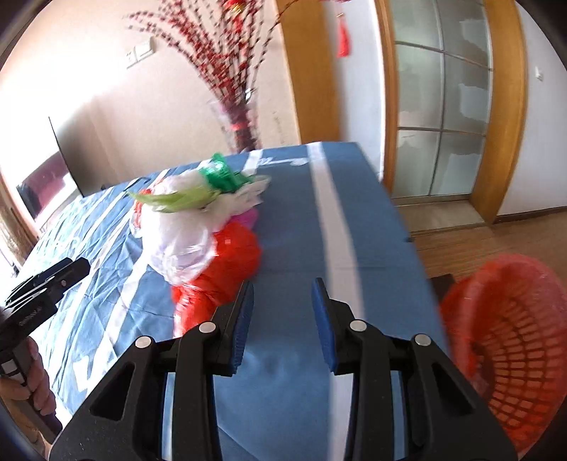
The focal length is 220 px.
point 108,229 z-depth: 13.9 in
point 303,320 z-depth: 7.0 in
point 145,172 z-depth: 37.2 in
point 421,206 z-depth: 52.0 in
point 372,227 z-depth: 9.6 in
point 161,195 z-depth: 6.7 in
